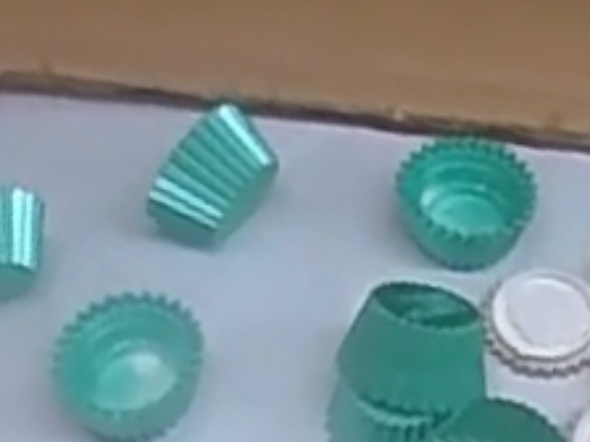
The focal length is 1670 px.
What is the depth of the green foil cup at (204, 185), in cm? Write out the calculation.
Edge pixels: (253, 122), (165, 235)
Actual size ≈ 3.4 cm
Apparent size = √((253 − 165)² + (235 − 122)²) = 143 px
Depth = focal length × actual size ÷ apparent size = 1670 × 3.4 ÷ 143 = 39.7 cm
